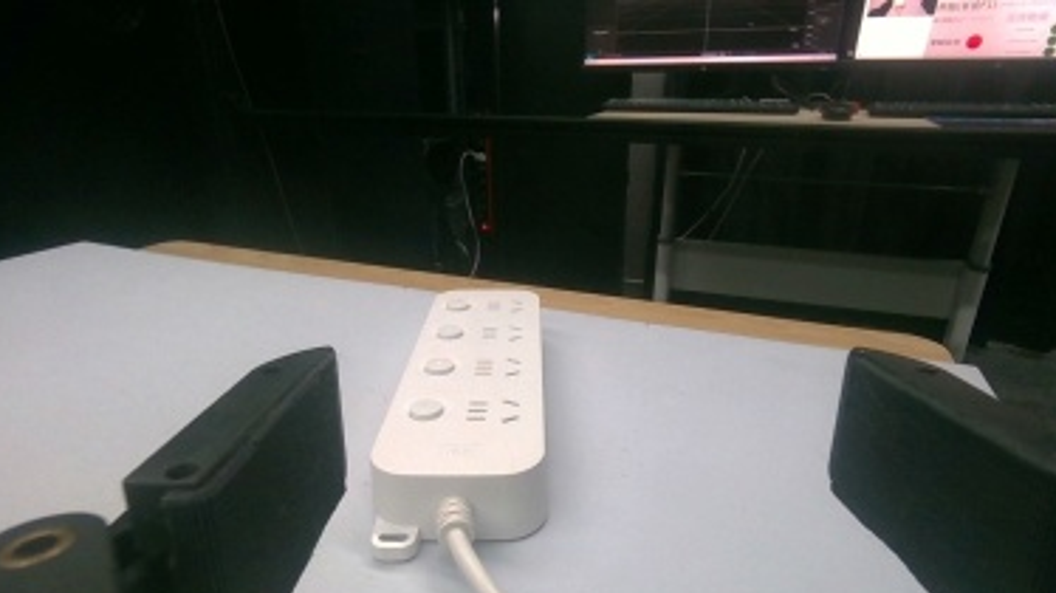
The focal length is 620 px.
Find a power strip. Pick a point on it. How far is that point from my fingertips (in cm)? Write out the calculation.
Where the fingertips would meet: pixel (567, 374), depth ≈ 11.2 cm
Power strip: pixel (464, 410), depth ≈ 26.8 cm
Ahead = object depth − fingertip depth = 26.8 − 11.2 = 15.6 cm
Right of the fingertips ≈ -3.2 cm
Down from the fingertips ≈ 2.5 cm
Distance = √(ahead² + right² + down²) = √(15.6² + (-3.2)² + 2.5²) = 16.1 cm
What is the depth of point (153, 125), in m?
1.410
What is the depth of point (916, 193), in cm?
180.7
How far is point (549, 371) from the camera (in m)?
0.373
